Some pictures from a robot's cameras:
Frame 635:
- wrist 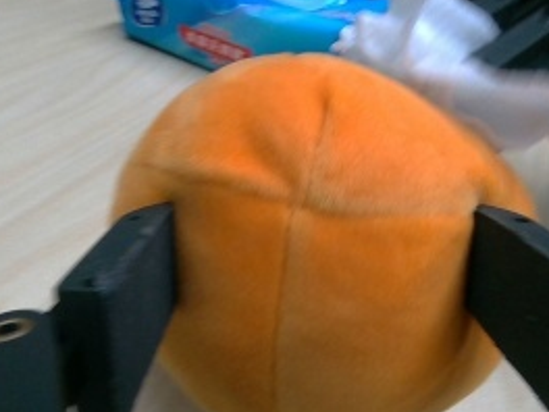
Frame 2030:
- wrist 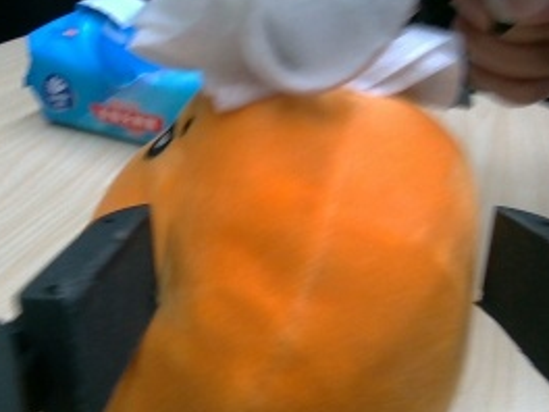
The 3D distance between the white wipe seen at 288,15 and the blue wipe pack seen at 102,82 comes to 26 centimetres.
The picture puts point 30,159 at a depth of 32 centimetres.
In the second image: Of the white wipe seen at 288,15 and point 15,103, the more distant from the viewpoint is point 15,103.
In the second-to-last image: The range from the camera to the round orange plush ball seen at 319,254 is 8 centimetres.
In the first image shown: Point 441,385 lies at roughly 9 centimetres from the camera.
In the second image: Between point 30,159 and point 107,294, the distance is 30 centimetres.
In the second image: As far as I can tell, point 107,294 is 7 centimetres from the camera.
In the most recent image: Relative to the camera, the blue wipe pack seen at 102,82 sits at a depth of 31 centimetres.
